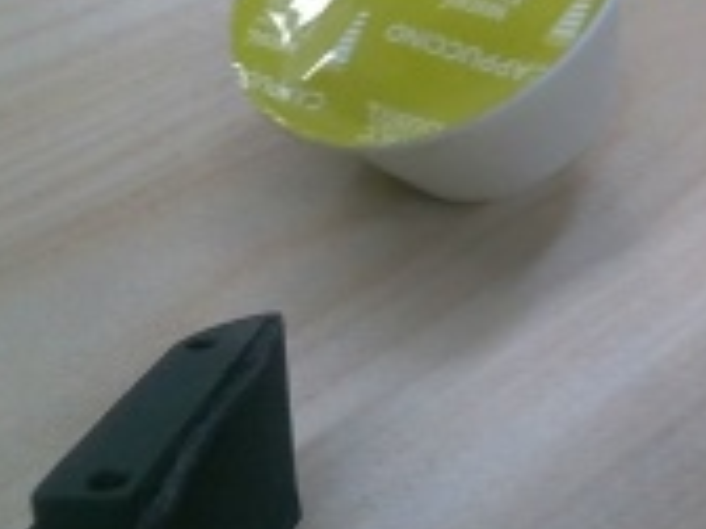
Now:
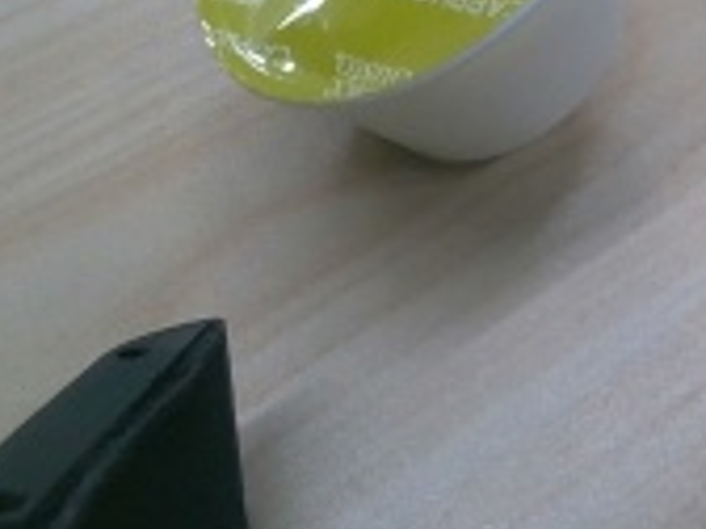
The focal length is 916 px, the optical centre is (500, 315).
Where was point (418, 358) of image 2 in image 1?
[424, 387]
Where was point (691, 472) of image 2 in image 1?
[669, 498]
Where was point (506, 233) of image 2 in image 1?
[505, 272]
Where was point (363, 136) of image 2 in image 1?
[373, 174]
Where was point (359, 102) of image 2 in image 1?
[390, 149]
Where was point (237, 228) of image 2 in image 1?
[253, 257]
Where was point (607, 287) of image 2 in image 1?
[596, 326]
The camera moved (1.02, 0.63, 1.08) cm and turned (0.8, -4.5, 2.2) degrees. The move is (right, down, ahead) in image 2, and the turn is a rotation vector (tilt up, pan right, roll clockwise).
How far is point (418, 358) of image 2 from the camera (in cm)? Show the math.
Match in image 1: (424, 387)
Lens distortion: small
Without the rotation = (424, 387) rotated by (-0.8, 4.5, -2.2) degrees = (499, 401)
Shift in x = 499 - 418 = 81 px
Pixels from centre = 499 - 500 = -1 px
Depth = (focal length · move right - pixels from centre · move ahead) / shift = (916 · 1.02 - (-1) · 1.08) / 81 = (934.32 - (-1.08)) / 81 = 935.4 / 81 = 11.5 cm
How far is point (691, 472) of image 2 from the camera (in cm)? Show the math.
Match in image 1: (669, 498)
Lens distortion: small
Without the rotation = (669, 498) rotated by (-0.8, 4.5, -2.2) degrees = (753, 507)
Shift in x = 753 - 691 = 62 px
Pixels from centre = 753 - 500 = 253 px
Depth = (focal length · move right - pixels from centre · move ahead) / shift = (916 · 1.02 - 253 · 1.08) / 62 = (934.32 - 273.24) / 62 = 661.08 / 62 = 10.7 cm
